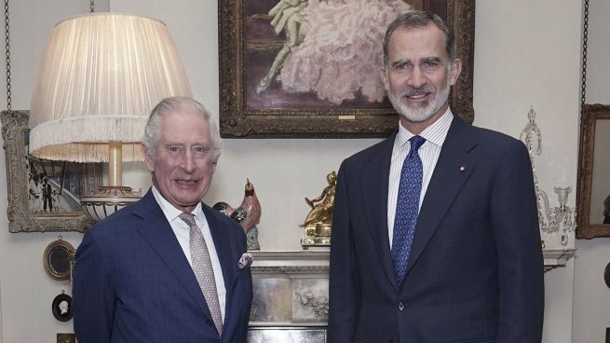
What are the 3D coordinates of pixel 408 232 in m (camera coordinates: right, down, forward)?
(0.30, 0.17, 1.87)

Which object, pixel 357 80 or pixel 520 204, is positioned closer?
pixel 520 204

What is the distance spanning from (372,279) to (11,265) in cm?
289

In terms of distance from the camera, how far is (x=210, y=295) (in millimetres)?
1798

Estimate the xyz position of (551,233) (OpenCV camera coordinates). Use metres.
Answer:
(1.33, 0.33, 3.54)

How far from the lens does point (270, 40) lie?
11.6ft

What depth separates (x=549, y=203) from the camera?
3580 mm

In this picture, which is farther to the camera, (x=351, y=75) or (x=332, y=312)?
(x=351, y=75)

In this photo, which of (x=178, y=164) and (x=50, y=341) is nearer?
(x=178, y=164)

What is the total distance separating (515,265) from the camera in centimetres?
178

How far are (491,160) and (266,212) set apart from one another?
196 centimetres

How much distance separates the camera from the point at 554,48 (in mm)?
3596

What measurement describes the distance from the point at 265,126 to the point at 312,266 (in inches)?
30.8

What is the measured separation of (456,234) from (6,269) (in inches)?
124

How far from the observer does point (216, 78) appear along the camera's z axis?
3.58 m

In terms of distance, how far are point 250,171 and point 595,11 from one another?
7.77ft

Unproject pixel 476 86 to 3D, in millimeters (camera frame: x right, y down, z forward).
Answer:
(949, -472, 3627)

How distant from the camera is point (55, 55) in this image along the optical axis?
8.21 feet

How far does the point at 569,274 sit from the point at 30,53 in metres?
3.45

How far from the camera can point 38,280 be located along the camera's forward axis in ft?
13.1

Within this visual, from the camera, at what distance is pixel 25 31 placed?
4.02 m
